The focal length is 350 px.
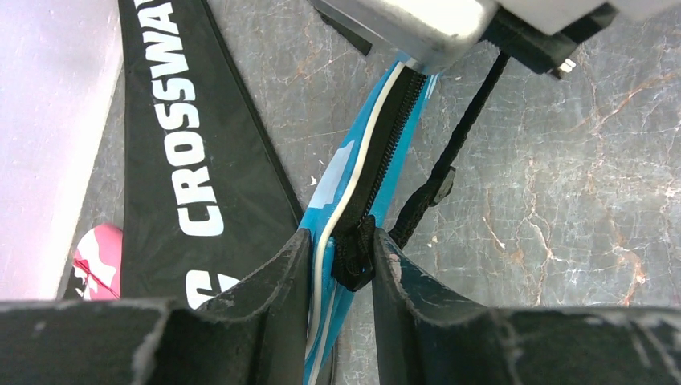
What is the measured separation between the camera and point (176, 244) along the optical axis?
38.0 centimetres

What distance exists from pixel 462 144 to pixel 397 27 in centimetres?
29.0

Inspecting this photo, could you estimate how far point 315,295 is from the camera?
0.424ft

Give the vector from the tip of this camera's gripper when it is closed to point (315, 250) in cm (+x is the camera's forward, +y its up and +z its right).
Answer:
(-1.8, -0.3, -1.0)

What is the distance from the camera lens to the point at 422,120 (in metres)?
0.35

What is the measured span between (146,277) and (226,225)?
0.11 meters

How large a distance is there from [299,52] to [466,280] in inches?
12.28

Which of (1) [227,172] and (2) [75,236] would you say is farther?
(2) [75,236]

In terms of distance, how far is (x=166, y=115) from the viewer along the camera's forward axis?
0.41m

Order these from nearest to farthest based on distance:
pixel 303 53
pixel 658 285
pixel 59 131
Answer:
pixel 658 285 → pixel 303 53 → pixel 59 131

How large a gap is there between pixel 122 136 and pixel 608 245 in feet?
1.93

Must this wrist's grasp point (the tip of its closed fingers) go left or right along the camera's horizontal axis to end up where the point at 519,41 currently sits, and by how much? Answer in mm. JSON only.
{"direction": "right", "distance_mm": 34}

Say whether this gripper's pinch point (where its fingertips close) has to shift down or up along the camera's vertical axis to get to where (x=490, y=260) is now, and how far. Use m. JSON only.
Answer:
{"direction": "down", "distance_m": 0.043}

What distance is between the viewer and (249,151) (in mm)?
396

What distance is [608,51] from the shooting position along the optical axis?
1.006ft

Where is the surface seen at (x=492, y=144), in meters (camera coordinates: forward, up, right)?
(0.329, 0.046, 0.139)

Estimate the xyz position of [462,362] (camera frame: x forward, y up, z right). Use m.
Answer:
(0.041, -0.020, 0.014)

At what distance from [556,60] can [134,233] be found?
0.44 m

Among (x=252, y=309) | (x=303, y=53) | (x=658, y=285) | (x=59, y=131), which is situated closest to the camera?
(x=252, y=309)

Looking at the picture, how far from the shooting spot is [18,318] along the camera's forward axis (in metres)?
0.03

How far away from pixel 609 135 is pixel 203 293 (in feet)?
1.37

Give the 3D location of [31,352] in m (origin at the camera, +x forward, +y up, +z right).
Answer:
(0.031, -0.014, -0.028)

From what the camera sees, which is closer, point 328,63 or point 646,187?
point 646,187

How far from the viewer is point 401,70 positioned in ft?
0.47

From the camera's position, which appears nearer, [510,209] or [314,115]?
[510,209]

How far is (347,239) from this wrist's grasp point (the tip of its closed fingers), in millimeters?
13

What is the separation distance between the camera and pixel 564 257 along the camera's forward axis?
29.9 centimetres
